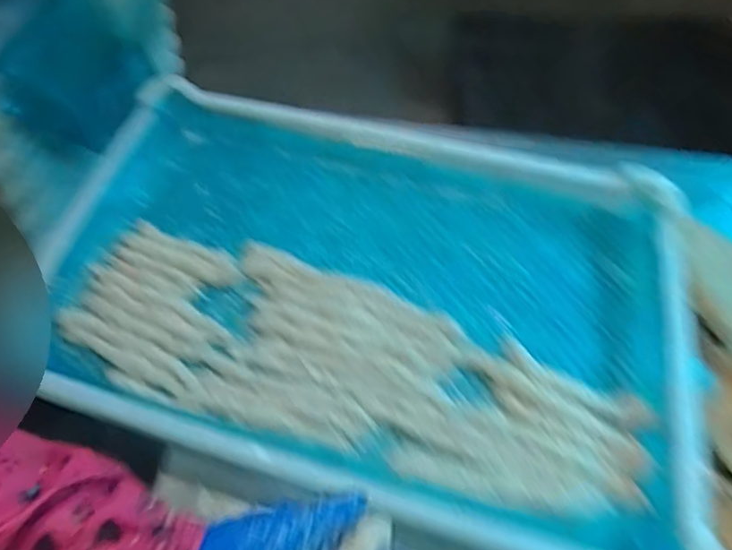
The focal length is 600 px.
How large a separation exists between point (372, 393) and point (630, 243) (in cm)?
29.8

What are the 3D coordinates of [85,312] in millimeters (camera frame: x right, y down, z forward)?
(-277, 37, 569)

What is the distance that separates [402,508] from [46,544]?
24.9 cm

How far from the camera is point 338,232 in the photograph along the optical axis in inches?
26.34

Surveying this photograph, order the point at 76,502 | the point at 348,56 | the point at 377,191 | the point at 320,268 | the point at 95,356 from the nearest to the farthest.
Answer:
the point at 76,502
the point at 95,356
the point at 320,268
the point at 377,191
the point at 348,56

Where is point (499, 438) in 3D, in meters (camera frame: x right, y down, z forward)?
(0.105, 0.130, 0.542)

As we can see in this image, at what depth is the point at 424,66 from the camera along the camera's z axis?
2072 mm

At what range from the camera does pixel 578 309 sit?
2.006 ft

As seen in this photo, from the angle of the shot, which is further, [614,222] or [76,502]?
[614,222]

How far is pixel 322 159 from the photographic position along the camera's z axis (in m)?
0.704

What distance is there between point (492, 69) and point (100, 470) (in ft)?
6.684

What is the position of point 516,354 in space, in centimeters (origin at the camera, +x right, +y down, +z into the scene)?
(13.1, 6.7, 58.7)

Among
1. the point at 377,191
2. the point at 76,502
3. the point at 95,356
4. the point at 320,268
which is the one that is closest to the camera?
the point at 76,502

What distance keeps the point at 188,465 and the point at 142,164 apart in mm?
334

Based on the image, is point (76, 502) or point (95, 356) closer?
point (76, 502)

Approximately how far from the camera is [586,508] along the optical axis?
0.491 m

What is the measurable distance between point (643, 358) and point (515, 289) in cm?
11.9

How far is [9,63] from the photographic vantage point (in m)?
0.677

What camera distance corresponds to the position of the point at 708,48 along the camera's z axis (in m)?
1.939

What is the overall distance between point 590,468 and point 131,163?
53.4 cm

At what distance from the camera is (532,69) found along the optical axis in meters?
2.106

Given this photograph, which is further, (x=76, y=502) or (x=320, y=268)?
(x=320, y=268)

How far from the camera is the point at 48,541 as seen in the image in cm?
31.2
